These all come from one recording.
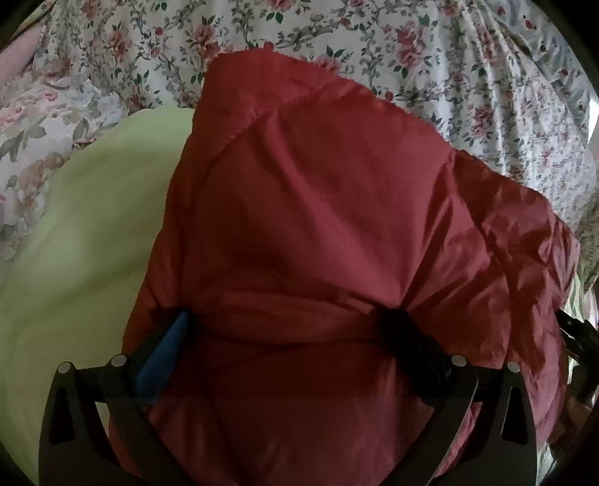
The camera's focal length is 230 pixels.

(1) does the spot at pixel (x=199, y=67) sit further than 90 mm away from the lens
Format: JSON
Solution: {"estimate": true}
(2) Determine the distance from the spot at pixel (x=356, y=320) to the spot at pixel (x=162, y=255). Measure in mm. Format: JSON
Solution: {"estimate_mm": 92}
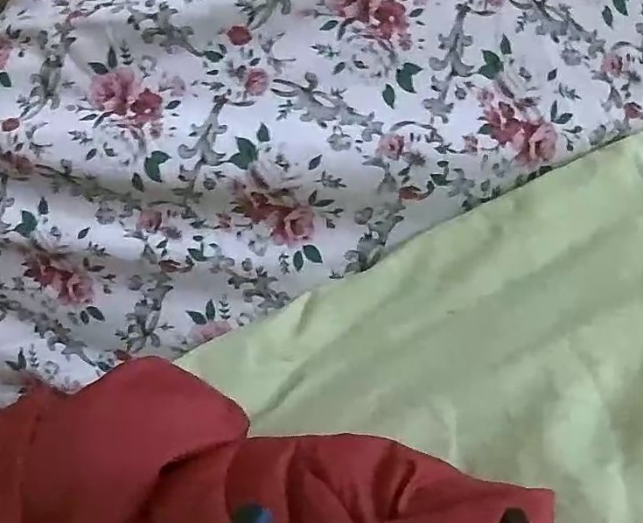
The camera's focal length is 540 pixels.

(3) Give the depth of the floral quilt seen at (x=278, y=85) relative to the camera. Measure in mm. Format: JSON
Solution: {"estimate_mm": 293}
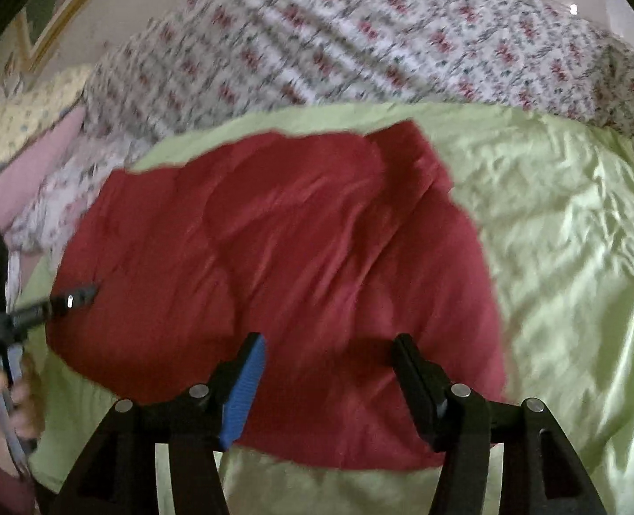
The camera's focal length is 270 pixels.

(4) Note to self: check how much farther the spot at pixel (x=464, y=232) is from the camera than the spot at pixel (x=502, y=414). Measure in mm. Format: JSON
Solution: {"estimate_mm": 92}
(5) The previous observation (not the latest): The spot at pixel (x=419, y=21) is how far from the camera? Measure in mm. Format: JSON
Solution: {"estimate_mm": 285}
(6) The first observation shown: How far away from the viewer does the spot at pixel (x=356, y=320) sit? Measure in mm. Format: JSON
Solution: {"estimate_mm": 91}
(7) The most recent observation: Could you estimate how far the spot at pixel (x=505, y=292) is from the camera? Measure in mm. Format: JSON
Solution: {"estimate_mm": 194}
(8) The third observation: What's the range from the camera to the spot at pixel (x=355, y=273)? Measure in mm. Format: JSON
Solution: {"estimate_mm": 151}
